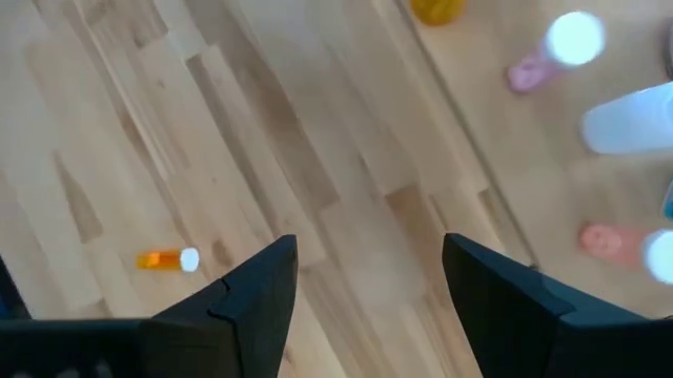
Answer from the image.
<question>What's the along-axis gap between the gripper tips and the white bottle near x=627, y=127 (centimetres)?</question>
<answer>Roughly 9.2 centimetres.</answer>
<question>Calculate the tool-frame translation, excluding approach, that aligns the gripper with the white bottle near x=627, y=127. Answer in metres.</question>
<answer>0.147 metres right, 0.022 metres up.</answer>
